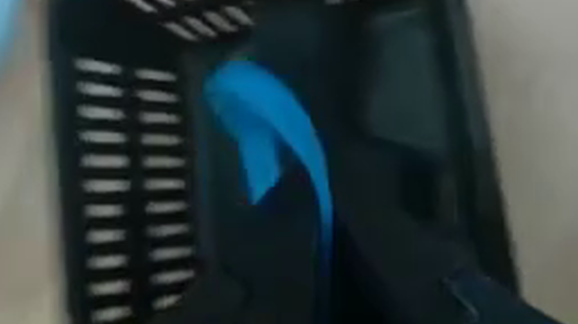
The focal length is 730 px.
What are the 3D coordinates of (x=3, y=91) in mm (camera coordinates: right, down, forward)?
(-110, -27, 273)

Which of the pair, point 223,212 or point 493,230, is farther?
point 223,212

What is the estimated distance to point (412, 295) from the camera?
0.233ft

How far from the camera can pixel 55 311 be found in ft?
0.851

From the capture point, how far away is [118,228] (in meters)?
0.205

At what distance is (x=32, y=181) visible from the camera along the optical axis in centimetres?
26.6

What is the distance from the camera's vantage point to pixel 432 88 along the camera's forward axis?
0.676 ft

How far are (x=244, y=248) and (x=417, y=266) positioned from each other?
0.018m

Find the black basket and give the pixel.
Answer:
[109, 70]

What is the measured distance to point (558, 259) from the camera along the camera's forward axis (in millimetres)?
195

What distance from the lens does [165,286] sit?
217 millimetres

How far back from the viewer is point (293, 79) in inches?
7.53

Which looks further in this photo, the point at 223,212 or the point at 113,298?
the point at 223,212

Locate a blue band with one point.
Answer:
(273,127)

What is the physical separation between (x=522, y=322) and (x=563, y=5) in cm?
15.1

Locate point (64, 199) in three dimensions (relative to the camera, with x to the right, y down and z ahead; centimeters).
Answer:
(-6.0, 1.0, 19.2)

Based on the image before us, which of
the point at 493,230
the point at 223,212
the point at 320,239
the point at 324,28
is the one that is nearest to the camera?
the point at 320,239

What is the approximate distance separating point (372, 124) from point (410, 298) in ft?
0.474
